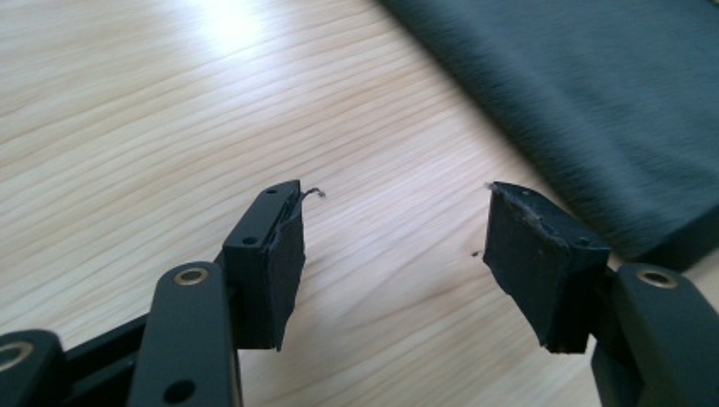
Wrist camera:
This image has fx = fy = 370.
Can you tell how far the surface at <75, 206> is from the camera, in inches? The surface at <75, 206> sits about 4.9 inches away.
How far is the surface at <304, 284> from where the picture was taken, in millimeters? That's 116 millimeters.
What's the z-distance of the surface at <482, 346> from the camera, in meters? Approximately 0.111 meters.
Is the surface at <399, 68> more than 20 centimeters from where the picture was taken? no
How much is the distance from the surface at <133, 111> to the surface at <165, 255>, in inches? Approximately 2.6 inches.
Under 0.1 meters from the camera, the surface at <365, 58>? no
